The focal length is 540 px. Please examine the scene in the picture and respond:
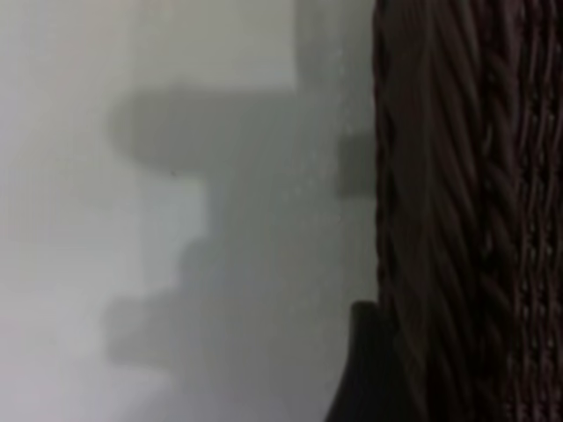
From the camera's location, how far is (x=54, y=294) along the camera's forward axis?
220 millimetres

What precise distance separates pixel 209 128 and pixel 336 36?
2.56 inches

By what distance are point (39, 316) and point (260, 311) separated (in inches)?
3.53

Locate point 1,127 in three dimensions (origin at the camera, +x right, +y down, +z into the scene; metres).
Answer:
(-0.114, -0.036, 0.217)

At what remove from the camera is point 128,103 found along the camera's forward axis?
0.218 metres

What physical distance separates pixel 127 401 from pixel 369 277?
0.113m

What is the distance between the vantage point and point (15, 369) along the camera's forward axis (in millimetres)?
220

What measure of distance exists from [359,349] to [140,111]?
0.153m

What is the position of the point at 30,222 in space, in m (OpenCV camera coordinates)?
(-0.104, 0.002, 0.219)

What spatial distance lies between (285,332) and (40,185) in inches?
4.61

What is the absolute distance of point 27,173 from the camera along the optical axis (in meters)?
0.218

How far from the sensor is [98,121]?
8.56 inches

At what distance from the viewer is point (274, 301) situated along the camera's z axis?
0.229m

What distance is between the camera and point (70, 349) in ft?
0.728

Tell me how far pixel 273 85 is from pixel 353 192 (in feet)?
0.183

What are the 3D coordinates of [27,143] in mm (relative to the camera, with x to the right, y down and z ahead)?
(-104, -29, 217)

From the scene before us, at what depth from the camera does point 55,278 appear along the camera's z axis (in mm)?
220

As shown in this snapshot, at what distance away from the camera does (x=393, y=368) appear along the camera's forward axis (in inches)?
3.80
